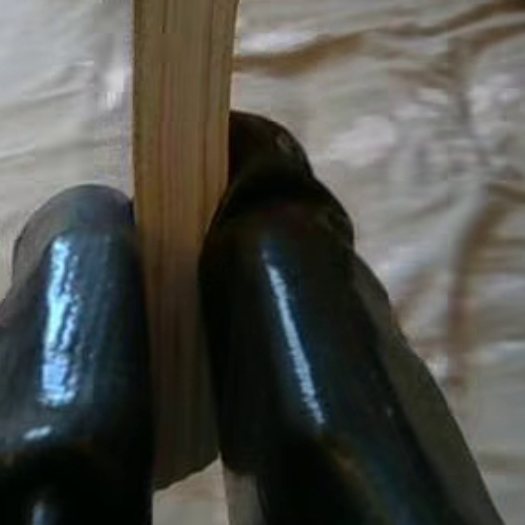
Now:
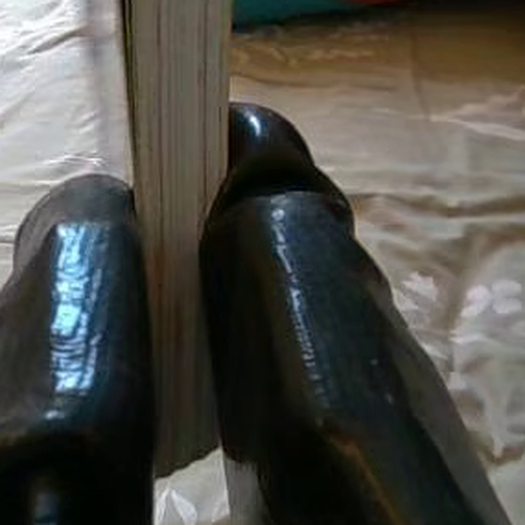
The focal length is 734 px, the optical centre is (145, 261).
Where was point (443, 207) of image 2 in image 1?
[422, 29]
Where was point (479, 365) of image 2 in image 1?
[508, 144]
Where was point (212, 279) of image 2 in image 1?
on the gripper
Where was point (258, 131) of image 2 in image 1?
on the gripper
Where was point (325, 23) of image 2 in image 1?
out of view
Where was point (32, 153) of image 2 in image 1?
[22, 74]
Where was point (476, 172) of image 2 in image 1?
out of view
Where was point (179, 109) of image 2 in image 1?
moved
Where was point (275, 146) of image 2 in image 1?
on the gripper
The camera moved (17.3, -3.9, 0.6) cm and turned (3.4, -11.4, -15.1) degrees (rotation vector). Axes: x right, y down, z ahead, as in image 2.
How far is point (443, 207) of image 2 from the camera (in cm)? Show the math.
Same point in image 1: (422, 29)
Lens distortion: small
Corrected for the turn = (422, 29) rotated by (-3.4, 11.4, 15.1) degrees = (650, 160)
Shift in x = 650 − 443 = 207 px
Pixels from centre = 650 − 145 = 505 px
Depth = (focal length × move right − pixels from centre × move ahead) / shift = (734 × 17.3 − 505 × 0.6) / 207 = (12698.2 − 303) / 207 = 12395.2 / 207 = 59.9 cm
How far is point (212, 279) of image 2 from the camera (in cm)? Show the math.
Same point in image 1: it moves with the camera, so can't triangulate
Depth by eye ≈ 7.5 cm
